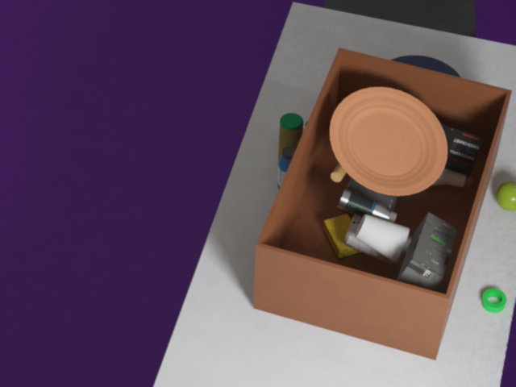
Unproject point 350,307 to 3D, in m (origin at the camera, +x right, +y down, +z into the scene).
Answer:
(0.189, 0.234, 2.919)

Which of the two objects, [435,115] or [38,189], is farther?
[38,189]

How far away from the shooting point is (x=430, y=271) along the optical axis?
9.384 ft

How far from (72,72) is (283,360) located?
191.4cm

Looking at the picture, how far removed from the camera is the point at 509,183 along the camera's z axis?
3.191 metres

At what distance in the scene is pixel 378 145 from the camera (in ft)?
10.186

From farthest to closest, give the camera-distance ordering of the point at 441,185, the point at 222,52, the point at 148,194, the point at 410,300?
the point at 222,52 → the point at 148,194 → the point at 441,185 → the point at 410,300

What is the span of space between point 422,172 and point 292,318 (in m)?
0.428

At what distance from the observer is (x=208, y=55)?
15.289 ft

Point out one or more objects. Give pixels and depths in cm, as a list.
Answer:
- plate [389, 141]: 311.6 cm
- bottle [364, 206]: 302.2 cm

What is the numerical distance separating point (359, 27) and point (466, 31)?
611mm

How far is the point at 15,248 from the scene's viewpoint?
413.6 cm

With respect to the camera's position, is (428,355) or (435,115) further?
(435,115)

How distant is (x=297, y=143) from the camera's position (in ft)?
10.588

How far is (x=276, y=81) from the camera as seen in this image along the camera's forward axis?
3.465 metres

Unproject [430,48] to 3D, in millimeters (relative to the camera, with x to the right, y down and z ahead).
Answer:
(431, -361, 3549)

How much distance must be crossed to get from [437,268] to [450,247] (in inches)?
3.73

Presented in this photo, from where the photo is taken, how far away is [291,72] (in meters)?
3.486
